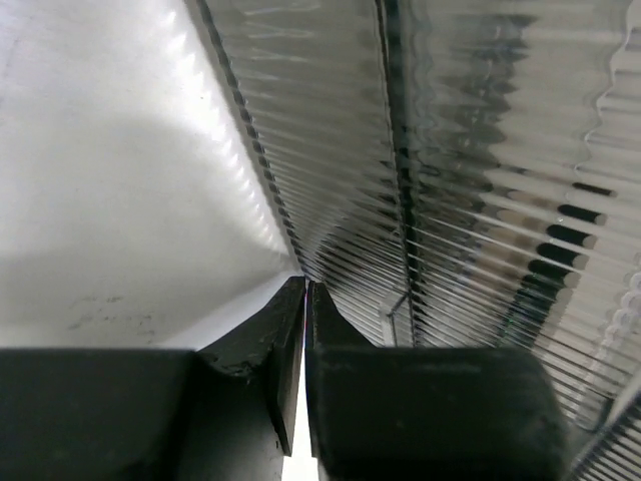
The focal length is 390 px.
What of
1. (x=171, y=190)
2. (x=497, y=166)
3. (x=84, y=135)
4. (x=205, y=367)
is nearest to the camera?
(x=205, y=367)

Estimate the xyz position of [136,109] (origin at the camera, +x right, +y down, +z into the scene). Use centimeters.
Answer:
(-4.3, -3.1, 9.1)

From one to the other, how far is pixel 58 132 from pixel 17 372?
0.067m

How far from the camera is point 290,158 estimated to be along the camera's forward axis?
108 millimetres

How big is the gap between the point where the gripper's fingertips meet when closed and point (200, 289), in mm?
40

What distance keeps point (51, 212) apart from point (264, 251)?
0.225 feet

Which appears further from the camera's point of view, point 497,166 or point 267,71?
point 267,71

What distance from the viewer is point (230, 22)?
3.49 inches

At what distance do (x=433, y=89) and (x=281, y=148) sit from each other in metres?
0.054

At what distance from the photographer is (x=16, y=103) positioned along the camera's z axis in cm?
7.5

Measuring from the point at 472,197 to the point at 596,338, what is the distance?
0.035 meters

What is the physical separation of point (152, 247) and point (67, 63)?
4.8cm

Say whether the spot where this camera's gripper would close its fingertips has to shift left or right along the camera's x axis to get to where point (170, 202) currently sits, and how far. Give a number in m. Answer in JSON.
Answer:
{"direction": "left", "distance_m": 0.035}

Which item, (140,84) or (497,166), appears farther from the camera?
(140,84)

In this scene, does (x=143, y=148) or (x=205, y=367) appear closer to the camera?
(x=205, y=367)

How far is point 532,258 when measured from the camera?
0.071 m

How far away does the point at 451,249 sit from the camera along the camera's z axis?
0.085 m

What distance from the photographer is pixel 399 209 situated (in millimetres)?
90

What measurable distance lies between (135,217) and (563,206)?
9.4cm

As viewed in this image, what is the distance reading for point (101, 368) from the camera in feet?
0.107

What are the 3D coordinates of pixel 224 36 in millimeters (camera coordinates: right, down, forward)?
(-23, -50, 93)

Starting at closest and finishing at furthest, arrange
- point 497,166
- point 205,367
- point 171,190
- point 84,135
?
point 205,367
point 497,166
point 84,135
point 171,190

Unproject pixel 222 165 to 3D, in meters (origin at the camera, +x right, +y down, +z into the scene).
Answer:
(-0.028, -0.023, 0.115)

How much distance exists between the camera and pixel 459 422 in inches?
1.19

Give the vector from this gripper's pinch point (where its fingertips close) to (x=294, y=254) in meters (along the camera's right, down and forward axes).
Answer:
(-0.004, -0.013, 0.003)

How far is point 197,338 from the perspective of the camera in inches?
5.25
